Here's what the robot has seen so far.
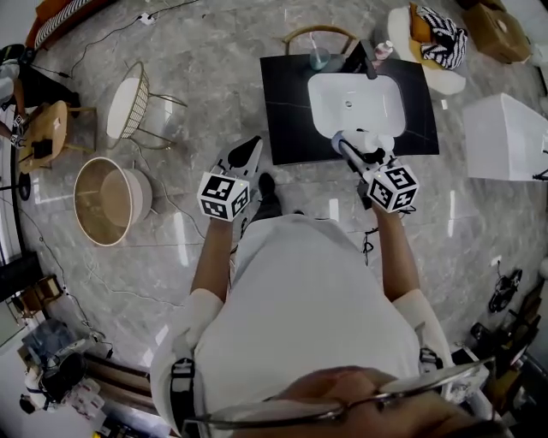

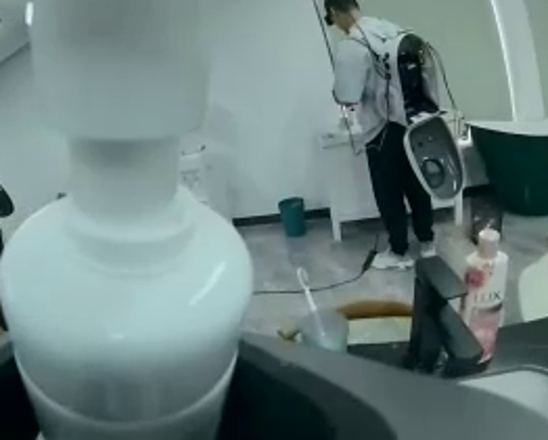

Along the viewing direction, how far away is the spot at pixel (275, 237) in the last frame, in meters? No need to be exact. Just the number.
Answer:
2.8
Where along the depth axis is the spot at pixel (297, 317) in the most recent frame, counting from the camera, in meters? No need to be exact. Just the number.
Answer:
1.8
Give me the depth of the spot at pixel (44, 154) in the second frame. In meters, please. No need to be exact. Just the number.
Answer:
3.1
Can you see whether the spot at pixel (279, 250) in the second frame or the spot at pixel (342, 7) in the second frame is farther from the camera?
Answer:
spot at pixel (279, 250) in the second frame
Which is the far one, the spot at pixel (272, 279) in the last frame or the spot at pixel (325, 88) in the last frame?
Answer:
spot at pixel (325, 88) in the last frame
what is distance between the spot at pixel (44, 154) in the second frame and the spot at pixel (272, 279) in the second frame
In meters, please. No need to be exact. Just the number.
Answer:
3.1
